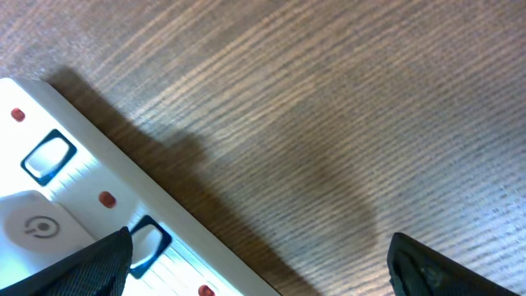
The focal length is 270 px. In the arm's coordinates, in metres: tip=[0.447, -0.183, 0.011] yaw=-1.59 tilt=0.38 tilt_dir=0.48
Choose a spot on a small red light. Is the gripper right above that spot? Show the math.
Small red light: pixel (17, 114)
Spot straight below the gripper: (268, 224)
Gap right in the image ≈ -0.104 m
Gap up in the image ≈ 0.046 m
Image right, in the arm's axes = (cos(yaw), sin(yaw)) = (cos(-1.59), sin(-1.59)) = (-0.019, -1.000)
Image up, in the arm's axes = (-sin(yaw), cos(yaw)) = (1.000, -0.019)
Move = gap right · image right + gap up · image up = -0.104 · (-0.019, -1.000) + 0.046 · (1.000, -0.019) = (0.048, 0.103) m
New position = tip + move = (0.447, -0.183) + (0.048, 0.103) = (0.495, -0.080) m
Length of the move = √(0.048² + 0.103²) = 0.114 m
Lined up (within 0.02 m)? 0.114 ≥ 0.02, so no
